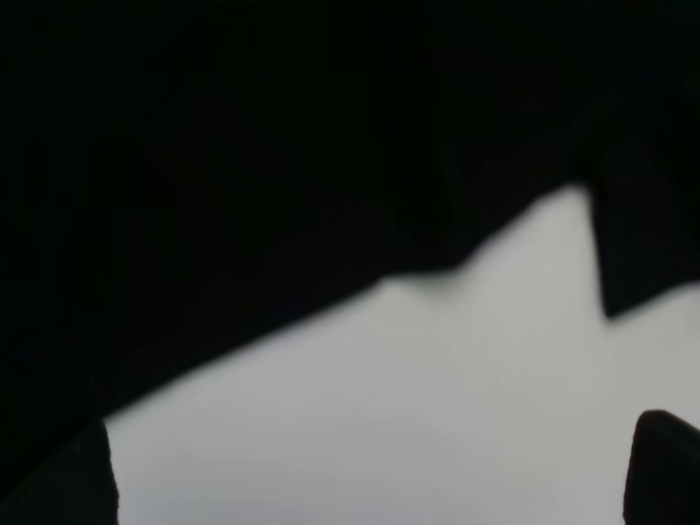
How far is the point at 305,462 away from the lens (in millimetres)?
312

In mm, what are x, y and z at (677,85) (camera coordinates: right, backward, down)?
(141, -292, -77)

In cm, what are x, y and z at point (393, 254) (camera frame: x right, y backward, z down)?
(1.7, -27.6, -0.4)

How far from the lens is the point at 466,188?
27.4cm

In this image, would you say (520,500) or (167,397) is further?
(520,500)

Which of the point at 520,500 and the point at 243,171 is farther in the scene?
the point at 520,500

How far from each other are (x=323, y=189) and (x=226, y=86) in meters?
0.05

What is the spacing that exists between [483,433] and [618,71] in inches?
7.57

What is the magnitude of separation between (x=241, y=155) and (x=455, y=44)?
8.7cm

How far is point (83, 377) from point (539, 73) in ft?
0.68

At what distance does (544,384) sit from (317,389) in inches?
5.23

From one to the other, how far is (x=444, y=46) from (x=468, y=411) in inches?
7.40

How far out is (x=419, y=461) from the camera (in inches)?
13.63

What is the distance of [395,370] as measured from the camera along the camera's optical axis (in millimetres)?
309

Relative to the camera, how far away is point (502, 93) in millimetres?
259

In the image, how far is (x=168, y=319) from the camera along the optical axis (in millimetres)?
251

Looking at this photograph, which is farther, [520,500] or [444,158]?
[520,500]

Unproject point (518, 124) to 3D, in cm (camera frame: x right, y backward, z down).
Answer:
(6.7, -26.9, -5.6)

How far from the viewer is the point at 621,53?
0.895ft

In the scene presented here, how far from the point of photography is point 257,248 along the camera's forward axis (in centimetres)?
25.0

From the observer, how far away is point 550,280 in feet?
1.05
